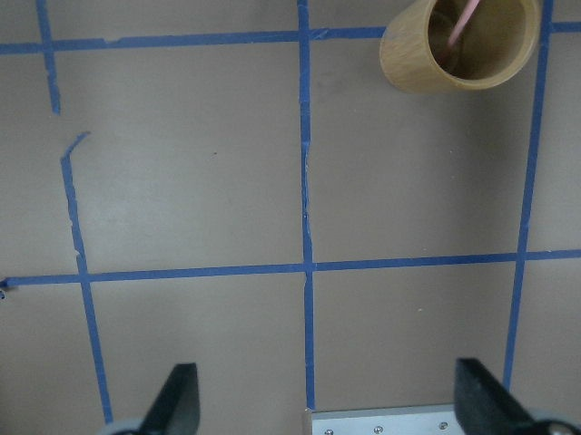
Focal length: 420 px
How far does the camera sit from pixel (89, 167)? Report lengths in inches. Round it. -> Somewhere near 17 in.
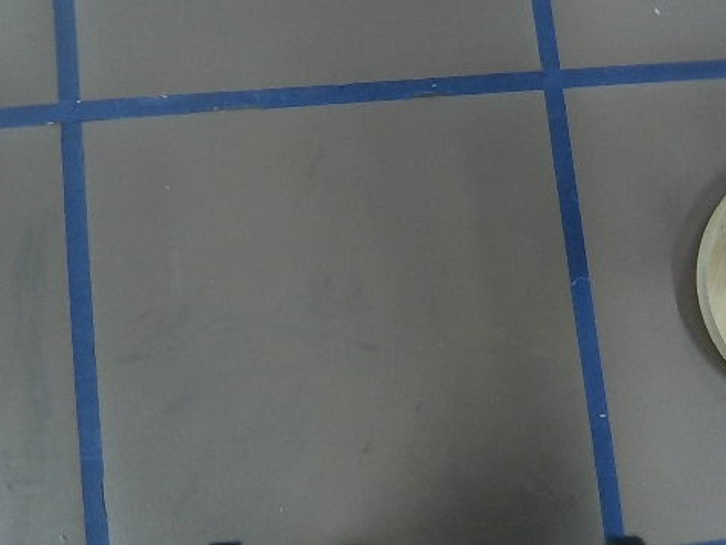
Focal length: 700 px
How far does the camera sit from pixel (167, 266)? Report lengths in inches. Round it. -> Somewhere near 13 in.
